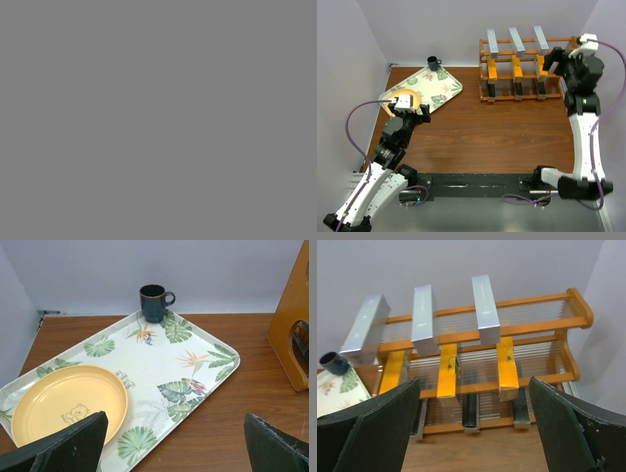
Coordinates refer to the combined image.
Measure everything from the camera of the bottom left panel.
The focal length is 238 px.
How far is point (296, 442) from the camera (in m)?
0.10
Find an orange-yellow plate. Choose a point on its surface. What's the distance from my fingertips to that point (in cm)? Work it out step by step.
Where the fingertips would meet: at (174, 418), depth ~ 14.8 cm
Orange-yellow plate: at (68, 404), depth ~ 45.1 cm
Forward = object depth - fingertip depth = 45.1 - 14.8 = 30.3 cm
Right of the fingertips ~ -22.0 cm
Down from the fingertips ~ 2.4 cm
Total distance = sqrt(forward**2 + right**2 + down**2) = sqrt(30.3**2 + (-22.0)**2 + 2.4**2) = 37.5 cm
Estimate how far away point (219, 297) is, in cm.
67.3
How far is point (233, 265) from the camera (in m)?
0.61
